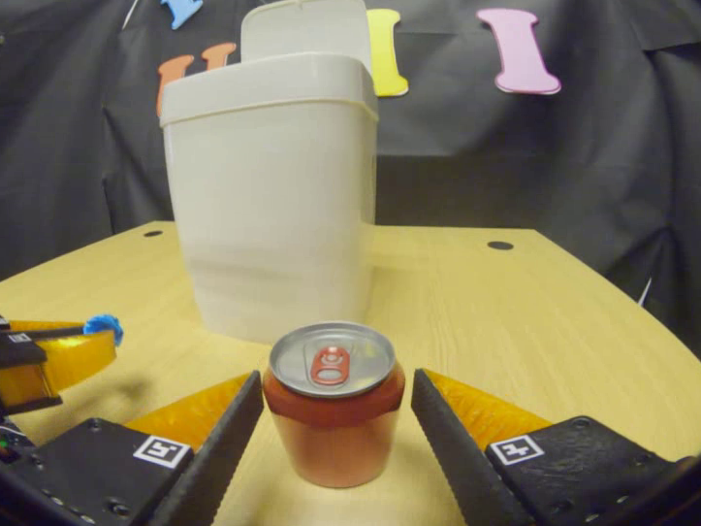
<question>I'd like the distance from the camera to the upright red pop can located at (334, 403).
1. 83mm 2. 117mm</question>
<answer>2.</answer>
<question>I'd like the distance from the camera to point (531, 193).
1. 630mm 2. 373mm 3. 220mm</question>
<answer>1.</answer>
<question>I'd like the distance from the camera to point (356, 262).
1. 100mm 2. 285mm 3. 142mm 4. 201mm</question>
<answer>2.</answer>
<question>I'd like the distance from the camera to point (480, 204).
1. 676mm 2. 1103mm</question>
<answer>1.</answer>
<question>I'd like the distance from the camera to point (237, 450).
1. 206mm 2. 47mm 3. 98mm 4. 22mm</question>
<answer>3.</answer>
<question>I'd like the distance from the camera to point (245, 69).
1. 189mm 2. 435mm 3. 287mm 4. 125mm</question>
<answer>1.</answer>
